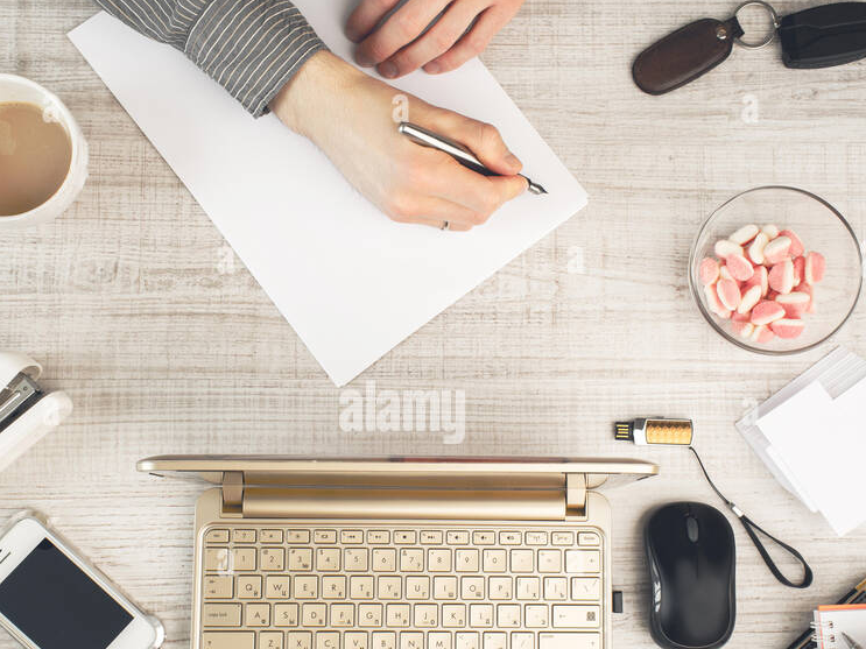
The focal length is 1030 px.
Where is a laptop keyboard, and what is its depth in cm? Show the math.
Location: (401, 606)
Edge pixels: (201, 606), (604, 606)
Size in pixels = 604 - 201 = 403 px
Physical size: about 24.3 cm
Depth = focal length * physical size / size in pixels = 1030 * 24.3 / 403 = 62.1 cm
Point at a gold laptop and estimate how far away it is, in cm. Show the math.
Location: (402, 611)
Edge pixels: (194, 615), (607, 611)
Size in pixels = sqrt((607 - 194)^2 + (615 - 611)^2) = 413 px
Physical size: about 25.0 cm
Depth = focal length * physical size / size in pixels = 1030 * 25.0 / 413 = 62.3 cm
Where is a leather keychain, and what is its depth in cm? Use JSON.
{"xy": [791, 33], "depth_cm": 64.9}
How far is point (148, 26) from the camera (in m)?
0.629
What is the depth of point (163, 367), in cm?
64.9
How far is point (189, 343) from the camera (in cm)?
64.9
